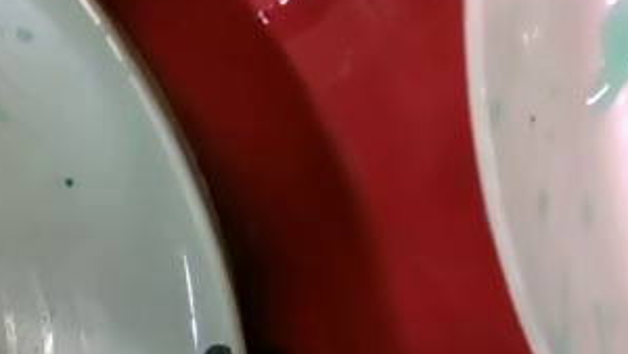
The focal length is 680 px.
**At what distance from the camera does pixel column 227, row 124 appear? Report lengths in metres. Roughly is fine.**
About 0.10 m from the camera.

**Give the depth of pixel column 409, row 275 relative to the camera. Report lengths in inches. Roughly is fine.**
Roughly 4 in from the viewpoint.

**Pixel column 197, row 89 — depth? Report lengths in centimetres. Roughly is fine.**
Maybe 10 cm.

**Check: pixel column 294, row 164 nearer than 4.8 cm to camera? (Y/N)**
N

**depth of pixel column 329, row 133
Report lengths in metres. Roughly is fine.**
Somewhere near 0.09 m.

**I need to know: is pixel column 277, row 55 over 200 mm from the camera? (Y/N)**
N

